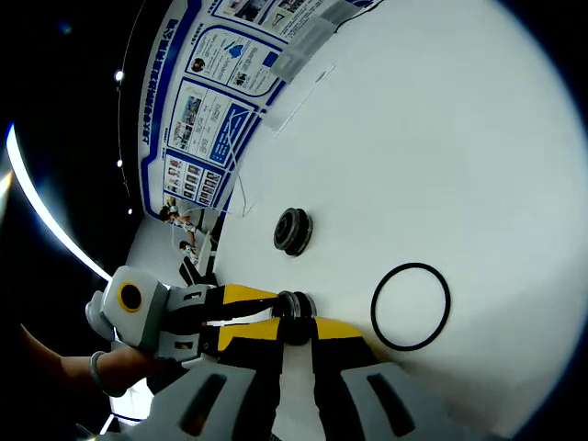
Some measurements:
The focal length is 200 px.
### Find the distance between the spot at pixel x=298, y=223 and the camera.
About 17.1cm from the camera.

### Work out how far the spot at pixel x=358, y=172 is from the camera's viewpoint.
Somewhere near 14.6cm.

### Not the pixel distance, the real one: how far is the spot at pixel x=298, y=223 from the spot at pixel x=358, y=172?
About 6.8cm, straight-line.

